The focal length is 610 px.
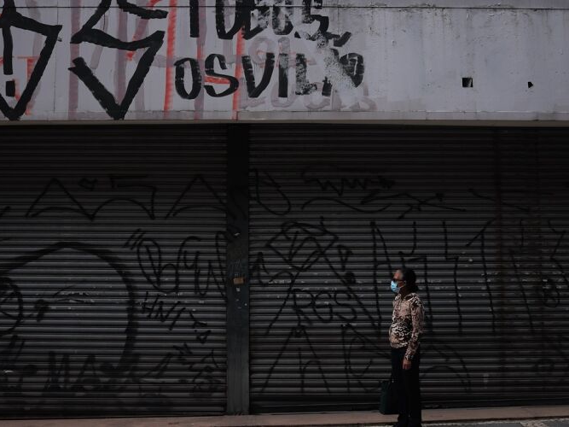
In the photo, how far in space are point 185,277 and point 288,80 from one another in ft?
8.38

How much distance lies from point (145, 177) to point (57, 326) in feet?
6.57

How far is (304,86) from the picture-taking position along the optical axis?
6.97 metres

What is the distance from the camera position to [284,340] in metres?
7.12

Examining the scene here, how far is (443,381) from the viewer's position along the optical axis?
716cm

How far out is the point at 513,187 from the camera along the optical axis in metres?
7.40

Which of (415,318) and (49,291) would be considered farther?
(49,291)

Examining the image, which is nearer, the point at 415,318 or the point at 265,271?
the point at 415,318

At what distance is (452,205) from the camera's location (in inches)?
289

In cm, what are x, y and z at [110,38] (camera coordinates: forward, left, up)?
(694, 197, 197)

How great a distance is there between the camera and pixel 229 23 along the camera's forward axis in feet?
23.0

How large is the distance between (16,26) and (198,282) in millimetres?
3559

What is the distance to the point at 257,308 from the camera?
7158 millimetres

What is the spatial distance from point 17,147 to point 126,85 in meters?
1.58

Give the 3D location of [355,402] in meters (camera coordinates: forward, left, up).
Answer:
(7.09, -0.82, -2.18)

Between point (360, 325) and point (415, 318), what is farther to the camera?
point (360, 325)

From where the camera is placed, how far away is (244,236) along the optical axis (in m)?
7.18

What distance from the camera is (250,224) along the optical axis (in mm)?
7223

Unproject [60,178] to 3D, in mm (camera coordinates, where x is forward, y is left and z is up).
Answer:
(7224, 2635, 407)

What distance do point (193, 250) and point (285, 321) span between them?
4.45 feet

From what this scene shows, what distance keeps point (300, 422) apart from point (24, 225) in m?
3.91
